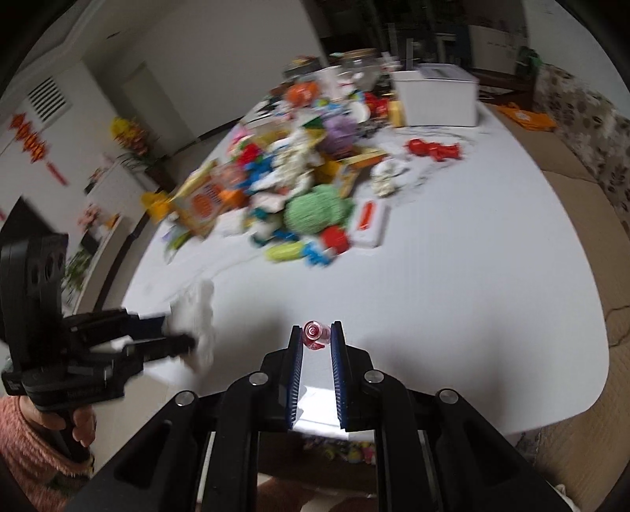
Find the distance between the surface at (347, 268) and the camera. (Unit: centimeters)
The surface at (347, 268) sits about 26.4 centimeters away.

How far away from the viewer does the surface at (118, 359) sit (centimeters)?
It's roughly 10.5 centimeters from the lens.

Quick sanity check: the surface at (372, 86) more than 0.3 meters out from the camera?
yes

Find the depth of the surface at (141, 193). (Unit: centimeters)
It's roughly 214.2 centimeters from the lens.

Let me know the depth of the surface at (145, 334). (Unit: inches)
6.4 inches or so.

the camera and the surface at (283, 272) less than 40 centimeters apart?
yes

